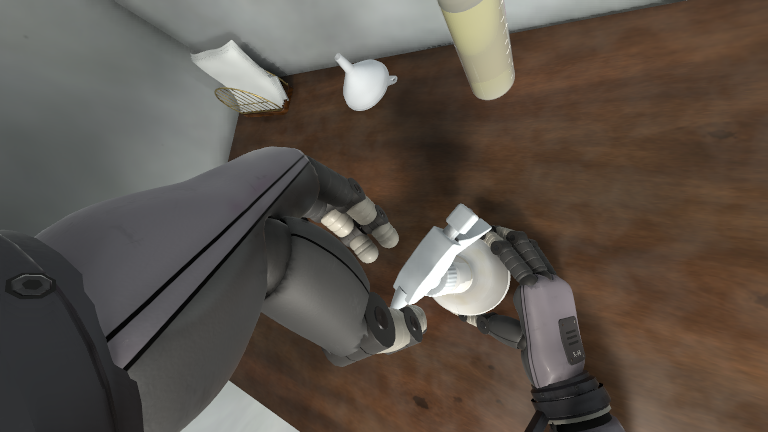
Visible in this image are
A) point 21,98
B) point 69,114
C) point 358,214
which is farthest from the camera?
point 69,114

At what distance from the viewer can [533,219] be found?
1.215 feet

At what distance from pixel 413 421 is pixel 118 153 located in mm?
728

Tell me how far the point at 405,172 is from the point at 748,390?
1.440ft

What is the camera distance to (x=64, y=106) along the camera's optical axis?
494 mm

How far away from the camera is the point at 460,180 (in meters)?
0.43

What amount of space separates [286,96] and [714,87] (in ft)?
2.18

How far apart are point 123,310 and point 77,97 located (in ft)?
2.39

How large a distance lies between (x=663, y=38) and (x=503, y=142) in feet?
0.67

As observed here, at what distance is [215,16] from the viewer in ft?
1.71

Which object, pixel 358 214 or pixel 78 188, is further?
pixel 78 188

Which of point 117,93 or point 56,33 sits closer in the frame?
point 56,33

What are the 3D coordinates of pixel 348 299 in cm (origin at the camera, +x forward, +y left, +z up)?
(8.4, 1.1, -2.5)

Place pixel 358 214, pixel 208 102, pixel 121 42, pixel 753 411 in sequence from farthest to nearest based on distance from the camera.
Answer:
1. pixel 208 102
2. pixel 121 42
3. pixel 753 411
4. pixel 358 214

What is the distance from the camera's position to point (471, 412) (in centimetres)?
37.0

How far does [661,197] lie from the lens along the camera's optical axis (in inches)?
12.29

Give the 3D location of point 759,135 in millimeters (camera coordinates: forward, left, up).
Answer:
(284, -379, 81)

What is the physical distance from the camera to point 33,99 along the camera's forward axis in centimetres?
46.5

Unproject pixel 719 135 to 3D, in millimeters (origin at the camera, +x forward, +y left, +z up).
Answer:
(298, -355, 85)

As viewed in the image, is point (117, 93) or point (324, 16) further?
point (117, 93)

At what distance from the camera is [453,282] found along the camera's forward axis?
0.24 meters

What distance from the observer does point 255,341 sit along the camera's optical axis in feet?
1.92
